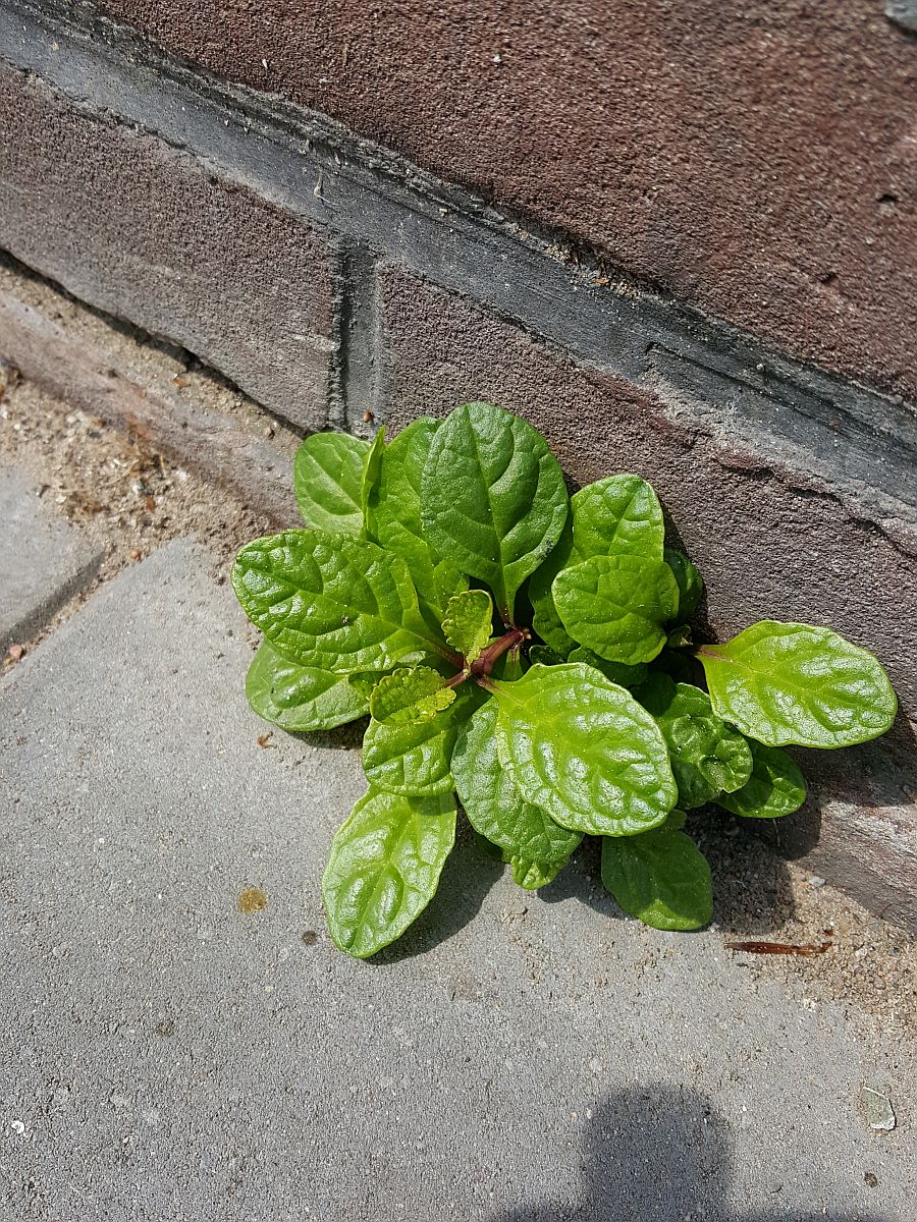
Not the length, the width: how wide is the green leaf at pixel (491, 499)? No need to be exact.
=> About 0.04 m.
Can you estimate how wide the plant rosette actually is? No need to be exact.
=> About 0.15 m.
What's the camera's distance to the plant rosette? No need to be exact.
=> About 0.39 m.
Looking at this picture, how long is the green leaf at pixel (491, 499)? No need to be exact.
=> About 0.06 m.
